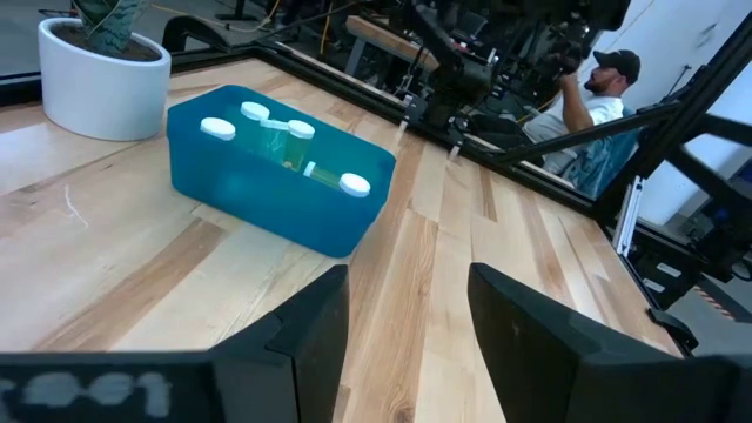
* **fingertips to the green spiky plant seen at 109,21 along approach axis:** 25 centimeters
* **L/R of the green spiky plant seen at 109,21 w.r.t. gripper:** left
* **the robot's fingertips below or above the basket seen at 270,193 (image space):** below
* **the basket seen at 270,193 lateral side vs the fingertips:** left
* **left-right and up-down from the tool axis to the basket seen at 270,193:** left: 10 centimeters, then down: 3 centimeters
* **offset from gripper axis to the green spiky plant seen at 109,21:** left: 23 centimeters, then up: 10 centimeters
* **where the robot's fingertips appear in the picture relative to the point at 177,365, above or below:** above
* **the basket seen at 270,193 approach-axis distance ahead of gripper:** 20 centimeters
